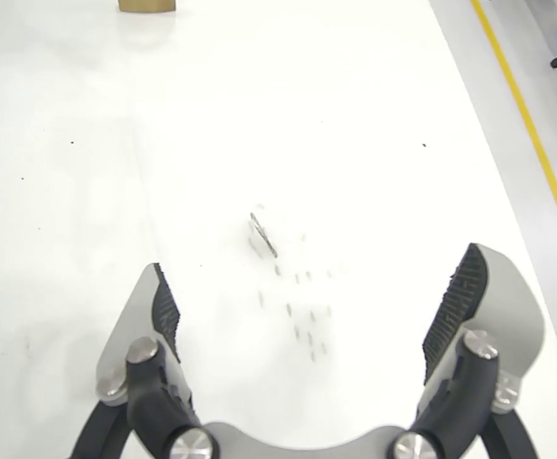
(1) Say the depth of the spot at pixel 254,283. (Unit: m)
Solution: It's 0.216 metres away.
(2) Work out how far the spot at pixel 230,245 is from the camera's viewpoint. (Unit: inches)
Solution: Somewhere near 8.7 inches.
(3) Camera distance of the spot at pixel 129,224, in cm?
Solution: The depth is 20.9 centimetres.
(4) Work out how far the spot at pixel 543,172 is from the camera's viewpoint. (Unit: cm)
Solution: 150.5 centimetres from the camera.
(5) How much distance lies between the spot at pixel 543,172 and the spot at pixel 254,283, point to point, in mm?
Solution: ~1947 millimetres
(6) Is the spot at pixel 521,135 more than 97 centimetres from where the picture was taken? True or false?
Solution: True.
